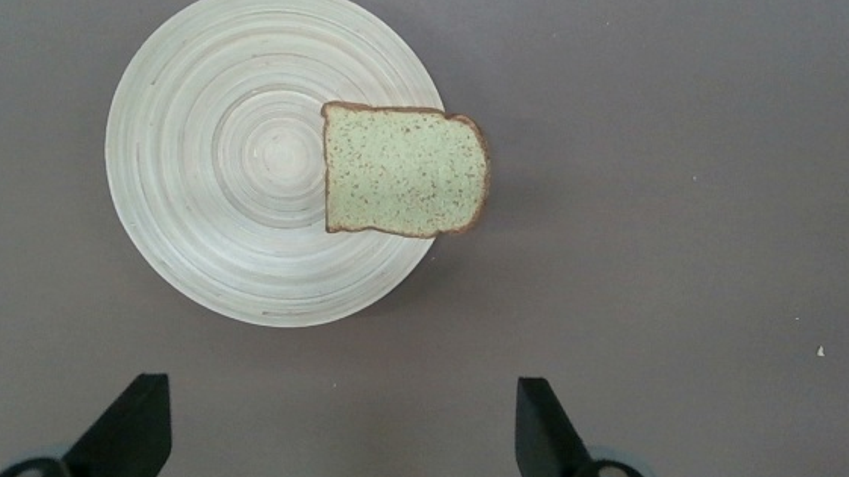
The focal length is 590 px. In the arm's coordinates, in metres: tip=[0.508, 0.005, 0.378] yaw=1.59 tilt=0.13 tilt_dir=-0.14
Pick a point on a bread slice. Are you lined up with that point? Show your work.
Bread slice: pixel (406, 168)
Going straight down, the gripper lands at: (378, 154)
Offset right in the picture ≈ 0.024 m
Offset up in the picture ≈ -0.011 m
Picture right, in the arm's axes = (cos(yaw), sin(yaw)) = (cos(1.59), sin(1.59)) = (-0.019, 1.000)
Picture up, in the arm's axes = (-sin(yaw), cos(yaw)) = (-1.000, -0.019)
Move = offset right × picture right + offset up × picture up = 0.024 × (-0.019, 1.000) + (-0.011) × (-1.000, -0.019) = (0.011, 0.024) m
New position = tip + move = (0.508, 0.005) + (0.011, 0.024) = (0.519, 0.029) m
Length of the move = √(0.011² + 0.024²) = 0.026 m
Lined up (within 0.02 m)? 0.026 ≥ 0.02, so no
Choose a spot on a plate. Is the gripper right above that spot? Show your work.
Plate: pixel (215, 156)
Going straight down, the gripper lands at: (378, 154)
Offset right in the picture ≈ -0.148 m
Offset up in the picture ≈ -0.005 m
Picture right, in the arm's axes = (cos(yaw), sin(yaw)) = (cos(1.59), sin(1.59)) = (-0.019, 1.000)
Picture up, in the arm's axes = (-sin(yaw), cos(yaw)) = (-1.000, -0.019)
Move = offset right × picture right + offset up × picture up = -0.148 × (-0.019, 1.000) + (-0.005) × (-1.000, -0.019) = (0.008, -0.148) m
New position = tip + move = (0.508, 0.005) + (0.008, -0.148) = (0.516, -0.143) m
Length of the move = √(0.008² + (-0.148)²) = 0.148 m
Lined up (within 0.02 m)? 0.148 ≥ 0.02, so no
